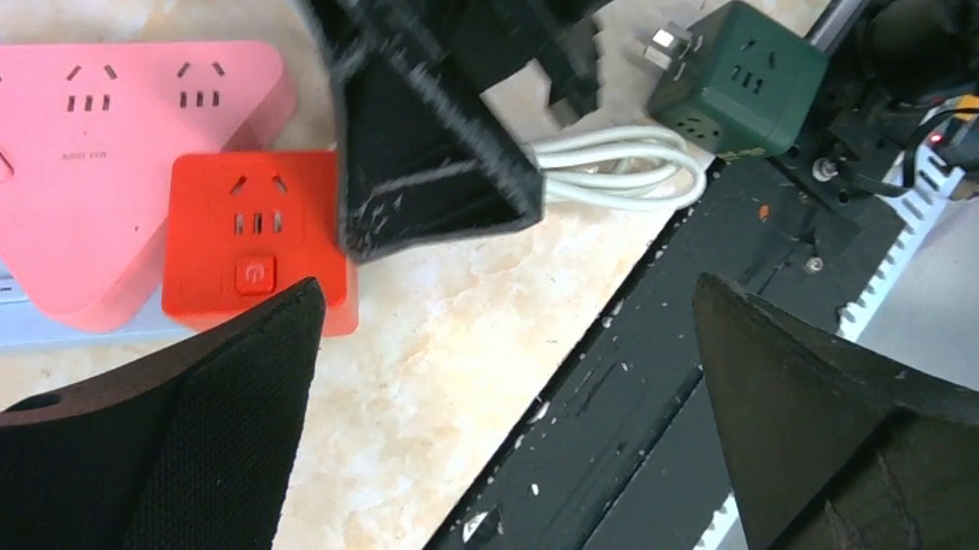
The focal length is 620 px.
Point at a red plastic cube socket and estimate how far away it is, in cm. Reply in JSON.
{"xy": [253, 227], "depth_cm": 21.5}
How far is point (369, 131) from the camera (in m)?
0.174
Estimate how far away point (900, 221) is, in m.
0.358
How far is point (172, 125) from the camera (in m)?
0.248
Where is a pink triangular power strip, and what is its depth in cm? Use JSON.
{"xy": [53, 128], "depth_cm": 24.2}
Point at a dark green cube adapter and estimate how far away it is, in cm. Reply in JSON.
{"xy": [734, 95], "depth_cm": 28.1}
